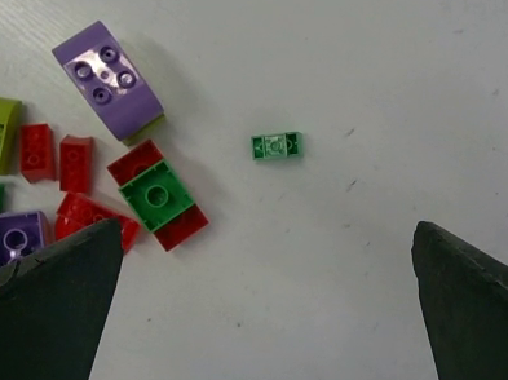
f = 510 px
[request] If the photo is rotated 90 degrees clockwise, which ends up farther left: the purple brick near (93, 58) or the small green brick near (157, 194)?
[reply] the small green brick
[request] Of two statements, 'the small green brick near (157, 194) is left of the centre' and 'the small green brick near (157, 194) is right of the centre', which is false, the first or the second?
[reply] the second
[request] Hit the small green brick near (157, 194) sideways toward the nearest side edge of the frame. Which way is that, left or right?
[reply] left
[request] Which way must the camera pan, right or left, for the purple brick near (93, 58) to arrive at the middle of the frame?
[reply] left
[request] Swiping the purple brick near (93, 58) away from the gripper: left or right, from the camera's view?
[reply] left
